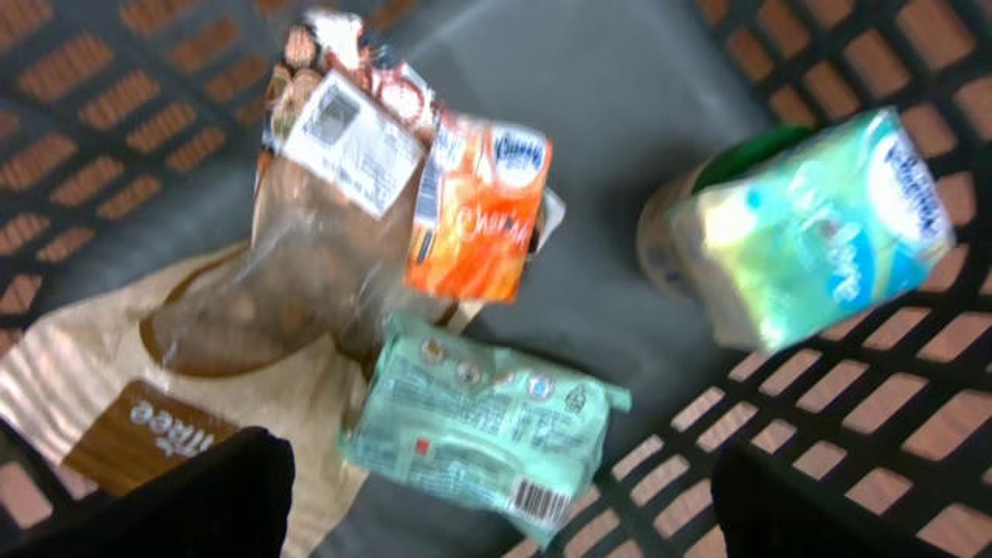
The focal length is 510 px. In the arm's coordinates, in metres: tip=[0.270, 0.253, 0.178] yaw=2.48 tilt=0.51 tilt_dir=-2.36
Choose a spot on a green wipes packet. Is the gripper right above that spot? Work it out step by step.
Green wipes packet: at (481, 431)
Where the gripper would land: (474, 371)
Gap right in the image: about 0.003 m
Gap up in the image: about -0.027 m
Image right, in the arm's axes = (cos(yaw), sin(yaw)) = (cos(2.48), sin(2.48)) = (-0.789, 0.614)
Image up, in the arm's axes = (-sin(yaw), cos(yaw)) = (-0.614, -0.789)
Move = gap right * image right + gap up * image up = 0.003 * (-0.789, 0.614) + (-0.027) * (-0.614, -0.789) = (0.014, 0.023) m
Target = tip + move = (0.270, 0.253) + (0.014, 0.023) = (0.284, 0.276) m
Distance to move = sqrt(0.014^2 + 0.023^2) = 0.027 m
Lined up (within 0.02 m)? 0.027 >= 0.02, so no
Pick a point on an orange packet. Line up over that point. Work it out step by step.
Orange packet: at (484, 177)
Where the gripper would land: (474, 371)
Gap right in the image: about 0.001 m
Gap up in the image: about 0.080 m
Image right, in the arm's axes = (cos(yaw), sin(yaw)) = (cos(2.48), sin(2.48)) = (-0.789, 0.614)
Image up, in the arm's axes = (-sin(yaw), cos(yaw)) = (-0.614, -0.789)
Move = gap right * image right + gap up * image up = 0.001 * (-0.789, 0.614) + 0.080 * (-0.614, -0.789) = (-0.050, -0.063) m
Target = tip + move = (0.270, 0.253) + (-0.050, -0.063) = (0.220, 0.190) m
Distance to move = sqrt((-0.050)^2 + (-0.063)^2) = 0.080 m
Lined up before moving (within 0.02 m)? 0.080 >= 0.02, so no
